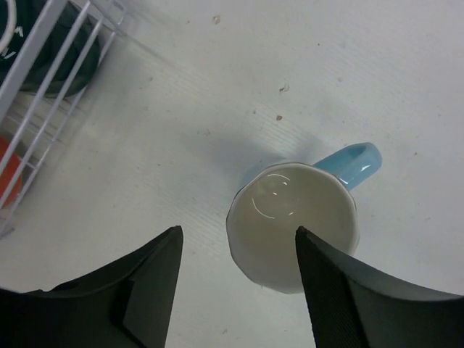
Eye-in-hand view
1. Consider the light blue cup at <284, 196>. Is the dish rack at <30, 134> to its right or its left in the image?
Left
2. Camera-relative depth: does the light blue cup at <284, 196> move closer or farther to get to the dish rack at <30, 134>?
Farther
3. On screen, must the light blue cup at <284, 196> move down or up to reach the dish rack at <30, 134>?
Up
